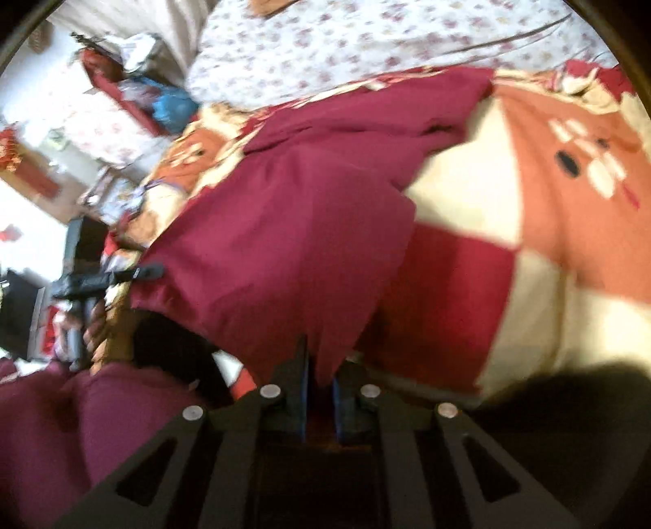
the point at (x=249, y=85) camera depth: 0.621 metres.
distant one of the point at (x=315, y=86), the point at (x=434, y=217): The point at (x=315, y=86).
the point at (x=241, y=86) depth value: 0.638 metres.
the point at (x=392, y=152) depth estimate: 0.215 metres.
